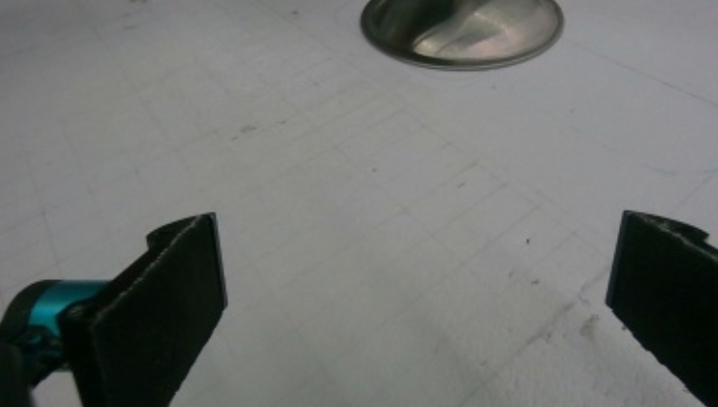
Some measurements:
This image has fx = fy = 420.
Q1. Which sits further from the lens, the spot at pixel (311, 178) or the spot at pixel (147, 35)?
A1. The spot at pixel (147, 35).

Q2. Looking at this photo, what's the depth of the spot at pixel (197, 108)?
A2. 0.267m.

Q3. Could you figure out which of the spot at pixel (307, 151) and the spot at pixel (566, 26) is farther away?
A3. The spot at pixel (566, 26).

Q4. If I'm looking through this camera, how far away is the spot at pixel (12, 76)?
A4. 0.315m.

Q5. dist the spot at pixel (566, 26) to the spot at pixel (311, 178)?
A5. 0.218m.

Q6. Distance of the spot at pixel (232, 58) from camera < 0.7m? Return a boolean.
A6. True

